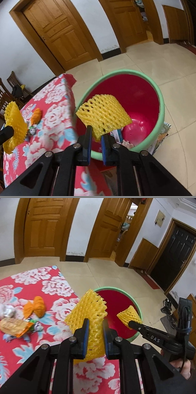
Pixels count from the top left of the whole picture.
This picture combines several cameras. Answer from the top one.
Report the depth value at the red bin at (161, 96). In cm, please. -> Maybe 16.2 centimetres.
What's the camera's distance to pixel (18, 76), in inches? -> It's 60.2 inches away.
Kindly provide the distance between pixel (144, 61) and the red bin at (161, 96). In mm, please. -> Close to 1236 millimetres.
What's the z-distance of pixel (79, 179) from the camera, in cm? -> 10.5 centimetres, roughly.
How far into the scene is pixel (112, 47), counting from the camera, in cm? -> 142.6 centimetres.
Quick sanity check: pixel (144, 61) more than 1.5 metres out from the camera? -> No
